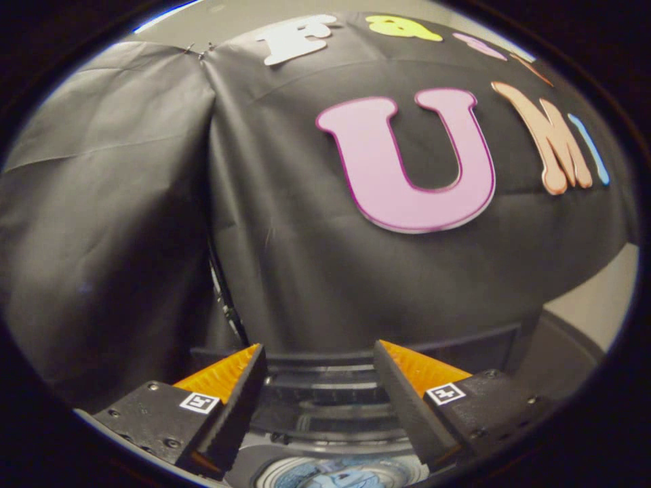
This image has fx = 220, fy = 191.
### Need depth of the point at [319, 104] from the camera. I need it in m. Just the number.
0.277

### How long would a straight line from the point at [243, 198] to the point at [319, 104] be? I need it in m. Just the number.
0.207

### Between the point at [281, 176] and the point at [461, 242], which is further from where the shot was taken?
point at [281, 176]

